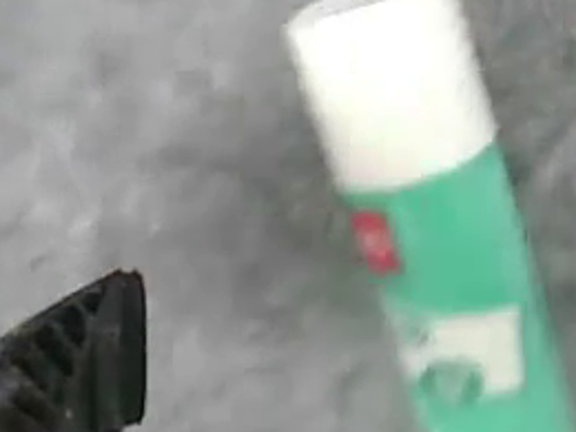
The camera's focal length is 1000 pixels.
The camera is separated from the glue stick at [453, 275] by 0.13 m.
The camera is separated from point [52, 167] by 0.14 m.
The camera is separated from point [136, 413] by 0.12 m.
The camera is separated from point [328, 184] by 0.14 m.
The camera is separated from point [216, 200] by 0.14 m.
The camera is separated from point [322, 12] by 0.13 m.
